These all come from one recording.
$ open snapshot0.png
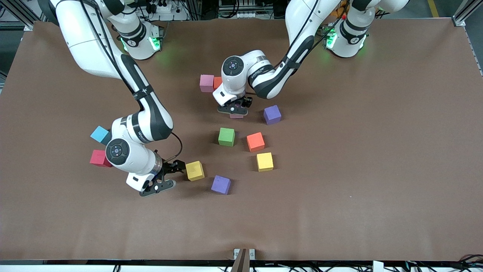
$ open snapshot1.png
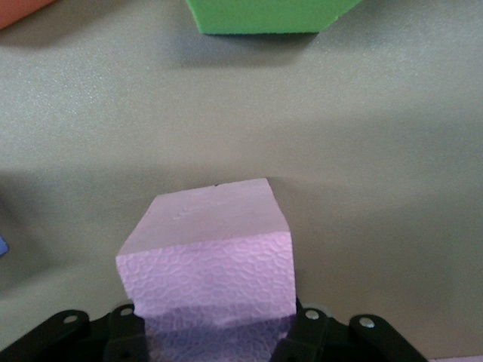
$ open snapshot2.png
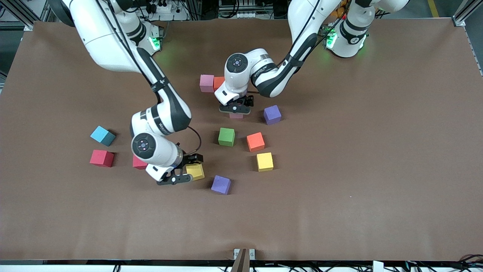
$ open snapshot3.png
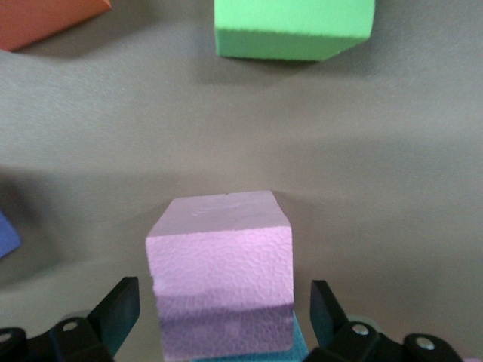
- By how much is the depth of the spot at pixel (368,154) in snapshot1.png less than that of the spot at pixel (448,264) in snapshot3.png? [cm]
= 3.3
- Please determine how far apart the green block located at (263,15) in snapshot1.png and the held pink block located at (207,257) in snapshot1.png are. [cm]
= 9.5
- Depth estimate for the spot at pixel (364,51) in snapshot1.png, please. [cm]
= 14.8
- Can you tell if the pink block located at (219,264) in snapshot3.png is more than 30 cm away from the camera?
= no
